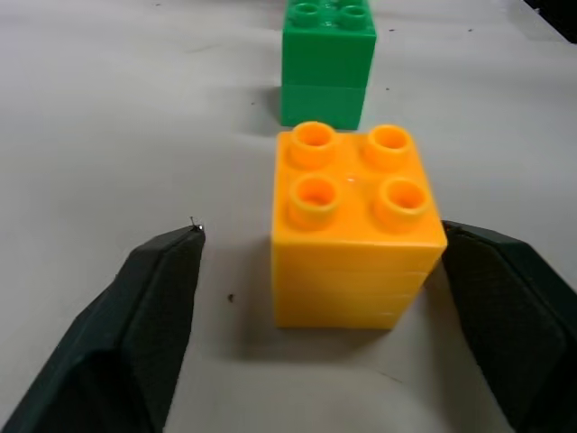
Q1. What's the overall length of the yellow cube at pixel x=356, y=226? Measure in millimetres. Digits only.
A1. 47

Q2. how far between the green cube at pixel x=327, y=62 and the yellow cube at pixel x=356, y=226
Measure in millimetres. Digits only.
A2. 78

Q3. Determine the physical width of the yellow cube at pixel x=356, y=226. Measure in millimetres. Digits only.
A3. 32

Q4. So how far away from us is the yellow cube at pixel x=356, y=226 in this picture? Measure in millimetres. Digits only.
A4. 67

